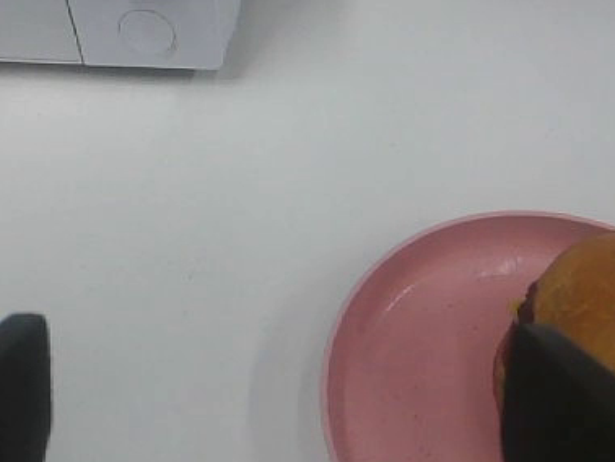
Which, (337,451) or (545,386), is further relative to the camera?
(337,451)

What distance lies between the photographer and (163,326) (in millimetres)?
410

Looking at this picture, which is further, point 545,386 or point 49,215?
point 49,215

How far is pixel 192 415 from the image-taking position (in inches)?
15.00

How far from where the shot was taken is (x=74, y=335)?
1.341 feet

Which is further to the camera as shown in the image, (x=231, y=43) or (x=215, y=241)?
(x=231, y=43)

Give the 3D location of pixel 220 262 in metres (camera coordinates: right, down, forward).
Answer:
(-0.046, 0.017, 0.434)

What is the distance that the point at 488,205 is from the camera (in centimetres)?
45.6

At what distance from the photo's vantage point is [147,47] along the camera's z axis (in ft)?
1.66

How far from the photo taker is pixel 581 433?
10.1 cm

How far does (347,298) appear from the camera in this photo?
1.264 ft

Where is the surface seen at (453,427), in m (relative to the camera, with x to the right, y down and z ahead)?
(0.063, 0.085, 0.366)

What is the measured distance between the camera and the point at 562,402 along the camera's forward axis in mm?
105

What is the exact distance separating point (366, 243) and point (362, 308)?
0.06m

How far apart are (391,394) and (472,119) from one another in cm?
20.0

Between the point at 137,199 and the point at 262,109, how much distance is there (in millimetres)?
101

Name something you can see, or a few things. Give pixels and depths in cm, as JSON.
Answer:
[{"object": "pink plate", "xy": [423, 379], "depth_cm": 37.9}, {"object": "white table", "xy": [448, 65], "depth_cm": 53.1}]

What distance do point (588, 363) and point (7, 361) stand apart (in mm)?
74
